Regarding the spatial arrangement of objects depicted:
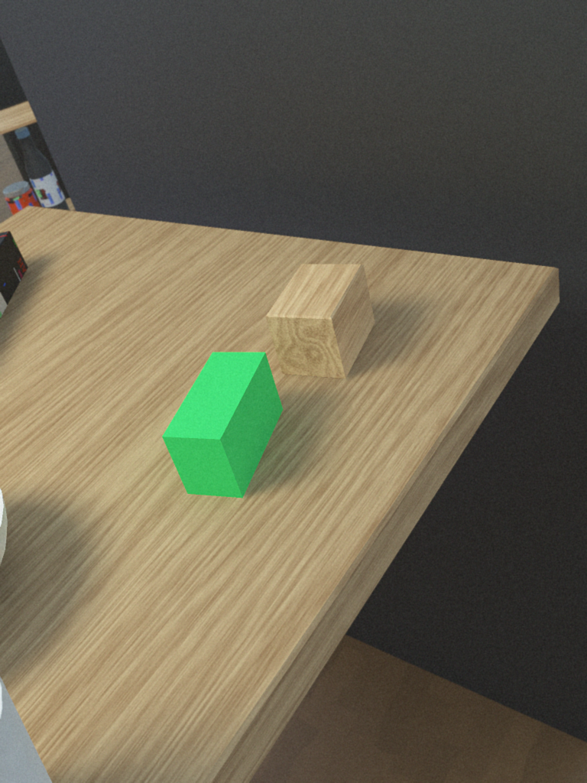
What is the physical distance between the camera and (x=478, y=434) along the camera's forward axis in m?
0.737

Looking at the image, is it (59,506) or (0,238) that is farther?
(0,238)

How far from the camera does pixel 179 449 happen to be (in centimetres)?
39.6

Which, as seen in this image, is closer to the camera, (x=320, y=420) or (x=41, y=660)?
(x=41, y=660)

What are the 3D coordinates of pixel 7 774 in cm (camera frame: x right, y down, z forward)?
(-8.6, 11.5, 23.5)

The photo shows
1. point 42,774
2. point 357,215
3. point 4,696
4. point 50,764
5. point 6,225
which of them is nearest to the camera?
point 4,696

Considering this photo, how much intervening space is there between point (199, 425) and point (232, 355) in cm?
5.7

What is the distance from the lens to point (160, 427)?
47.0cm

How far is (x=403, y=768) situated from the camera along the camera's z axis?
3.304ft

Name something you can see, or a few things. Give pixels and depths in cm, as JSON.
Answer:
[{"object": "block", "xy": [225, 424], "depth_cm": 39.0}]

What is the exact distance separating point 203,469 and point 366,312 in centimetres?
15.4

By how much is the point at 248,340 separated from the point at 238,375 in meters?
0.105

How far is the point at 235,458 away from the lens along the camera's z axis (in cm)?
39.8

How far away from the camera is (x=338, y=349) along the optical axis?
1.481 feet

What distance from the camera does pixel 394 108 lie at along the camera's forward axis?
56.9 cm

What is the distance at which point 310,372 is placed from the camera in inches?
18.58

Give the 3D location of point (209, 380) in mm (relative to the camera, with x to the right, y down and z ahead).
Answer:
(-46, -6, 423)

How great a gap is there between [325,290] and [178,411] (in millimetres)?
119
